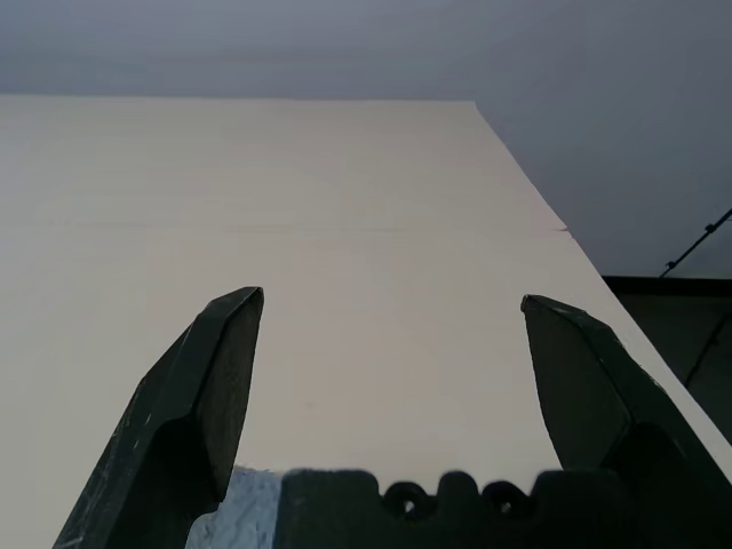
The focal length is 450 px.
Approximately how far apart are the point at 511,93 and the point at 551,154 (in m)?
0.193

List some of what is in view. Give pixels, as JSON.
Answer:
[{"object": "rag", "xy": [238, 504]}]

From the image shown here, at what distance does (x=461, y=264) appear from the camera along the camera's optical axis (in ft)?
1.324

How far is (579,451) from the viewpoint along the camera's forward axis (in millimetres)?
91

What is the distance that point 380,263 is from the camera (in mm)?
407

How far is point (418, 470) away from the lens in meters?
0.237

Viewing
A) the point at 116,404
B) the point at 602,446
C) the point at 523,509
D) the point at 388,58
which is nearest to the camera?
the point at 523,509

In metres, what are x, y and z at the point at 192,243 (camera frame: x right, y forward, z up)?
(-0.165, 0.445, 0.031)

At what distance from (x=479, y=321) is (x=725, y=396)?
123.2cm

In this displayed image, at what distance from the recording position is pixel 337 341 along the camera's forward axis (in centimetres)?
32.2

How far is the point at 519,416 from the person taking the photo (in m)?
0.264

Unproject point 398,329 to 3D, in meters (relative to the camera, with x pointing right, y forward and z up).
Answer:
(0.028, 0.331, -0.041)

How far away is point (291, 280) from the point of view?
38.6cm

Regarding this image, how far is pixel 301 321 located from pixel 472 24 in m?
0.776

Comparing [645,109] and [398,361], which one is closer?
[398,361]

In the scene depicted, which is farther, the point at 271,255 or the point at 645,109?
the point at 645,109

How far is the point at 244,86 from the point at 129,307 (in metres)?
0.648

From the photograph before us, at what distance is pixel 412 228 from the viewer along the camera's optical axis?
1.520ft
